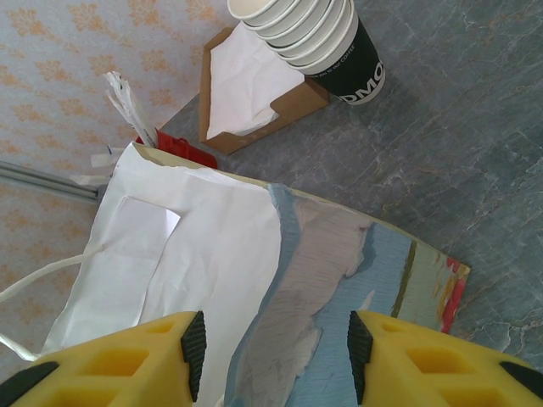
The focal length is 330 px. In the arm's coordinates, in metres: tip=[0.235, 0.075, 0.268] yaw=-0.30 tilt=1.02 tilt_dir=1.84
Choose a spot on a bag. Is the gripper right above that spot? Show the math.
Bag: at (166, 246)
Going straight down, the gripper lands at: (478, 321)
Offset right in the image ≈ -0.083 m
Offset up in the image ≈ 0.036 m
Image right, in the arm's axes = (cos(yaw), sin(yaw)) = (cos(-0.30), sin(-0.30)) = (0.955, -0.296)
Image up, in the arm's axes = (-sin(yaw), cos(yaw)) = (0.296, 0.955)
Move = offset right × image right + offset up × image up = -0.083 × (0.955, -0.296) + 0.036 × (0.296, 0.955) = (-0.069, 0.059) m
New position = tip + move = (0.235, 0.075) + (-0.069, 0.059) = (0.166, 0.134) m
Length of the move = √((-0.069)² + 0.059²) = 0.091 m
Lined up (within 0.02 m)? 0.091 ≥ 0.02, so no
